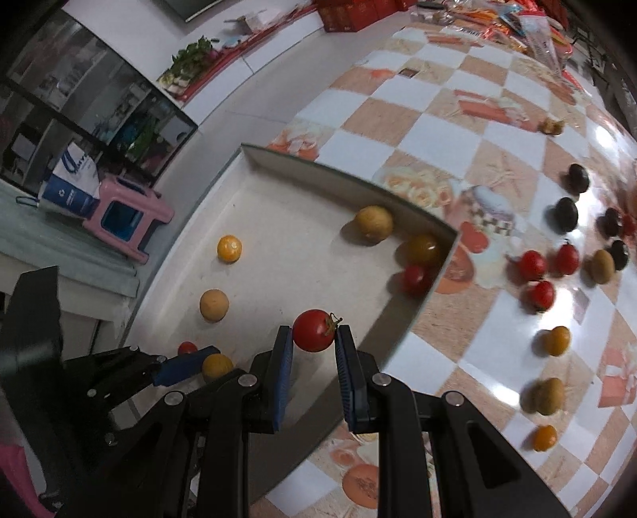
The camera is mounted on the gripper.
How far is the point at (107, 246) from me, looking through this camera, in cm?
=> around 107.8 cm
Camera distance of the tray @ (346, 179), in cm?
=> around 16.6 cm
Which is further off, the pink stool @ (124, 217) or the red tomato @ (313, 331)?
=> the pink stool
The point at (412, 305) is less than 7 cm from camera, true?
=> no
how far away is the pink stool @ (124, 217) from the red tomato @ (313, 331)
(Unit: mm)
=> around 1529 mm
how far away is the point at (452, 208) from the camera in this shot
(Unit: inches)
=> around 6.4 in
